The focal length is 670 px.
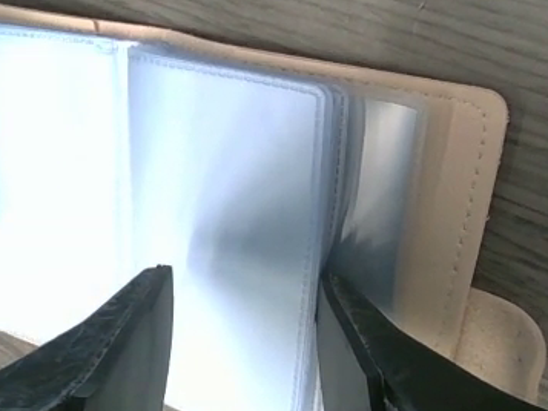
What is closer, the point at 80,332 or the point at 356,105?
the point at 80,332

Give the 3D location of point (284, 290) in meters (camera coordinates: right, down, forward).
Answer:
(0.002, 0.019, 0.149)

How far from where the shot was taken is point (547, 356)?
13.4 centimetres

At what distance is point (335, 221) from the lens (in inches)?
5.53

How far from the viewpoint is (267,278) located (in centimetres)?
15.0

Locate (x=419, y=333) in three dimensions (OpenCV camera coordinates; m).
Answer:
(0.031, 0.028, 0.144)

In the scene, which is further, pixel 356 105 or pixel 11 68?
pixel 11 68

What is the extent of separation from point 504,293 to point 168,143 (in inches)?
3.18

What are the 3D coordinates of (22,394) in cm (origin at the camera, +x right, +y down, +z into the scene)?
(-3.0, 2.3, 7.8)

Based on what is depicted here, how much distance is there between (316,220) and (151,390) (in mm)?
48

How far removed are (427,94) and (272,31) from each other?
1.48 inches

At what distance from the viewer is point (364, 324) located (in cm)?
10.9

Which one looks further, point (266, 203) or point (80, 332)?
point (266, 203)

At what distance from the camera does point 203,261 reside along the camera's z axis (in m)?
0.16

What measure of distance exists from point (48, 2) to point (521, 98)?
12.6cm

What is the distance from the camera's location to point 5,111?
0.18 meters

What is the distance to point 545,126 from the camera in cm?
12.2

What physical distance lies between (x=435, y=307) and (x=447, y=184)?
1.05 inches

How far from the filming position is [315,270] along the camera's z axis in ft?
0.47

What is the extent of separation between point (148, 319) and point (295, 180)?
4.3 centimetres

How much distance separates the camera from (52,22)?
17.6 cm

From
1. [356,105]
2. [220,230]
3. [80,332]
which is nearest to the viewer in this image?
[80,332]

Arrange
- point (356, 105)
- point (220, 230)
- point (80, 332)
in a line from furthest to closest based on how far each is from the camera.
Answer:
point (220, 230) > point (356, 105) > point (80, 332)
